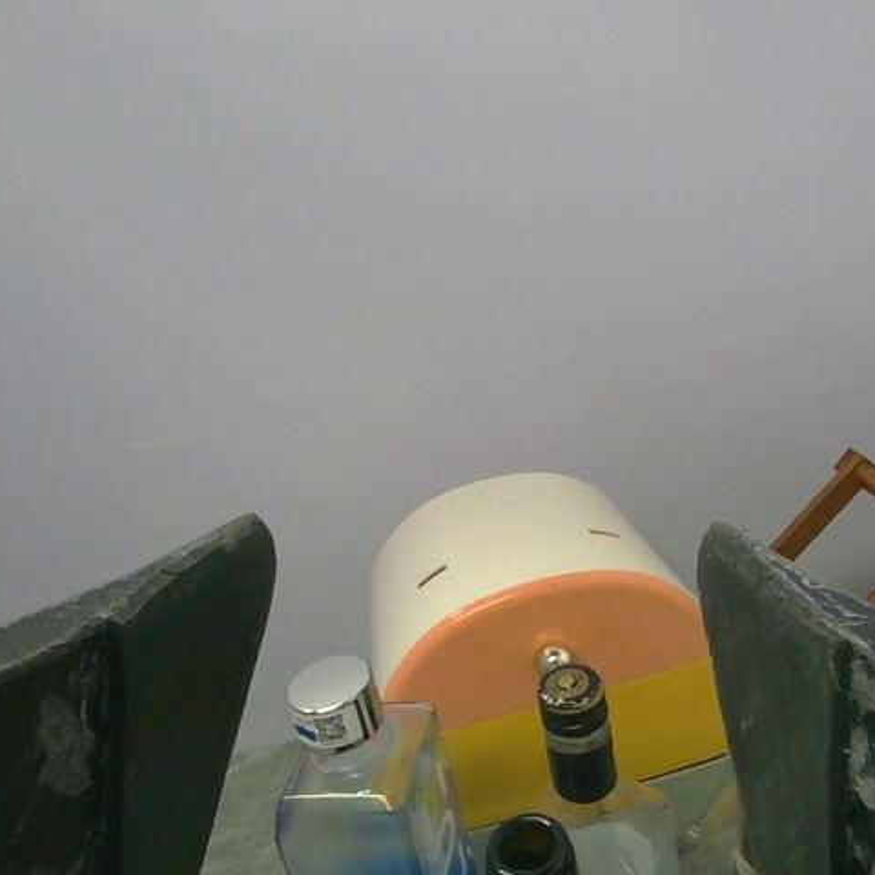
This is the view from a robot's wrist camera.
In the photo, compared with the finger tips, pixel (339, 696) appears lower.
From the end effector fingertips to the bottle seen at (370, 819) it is 19.7 centimeters.
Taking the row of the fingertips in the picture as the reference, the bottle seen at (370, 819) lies below it.
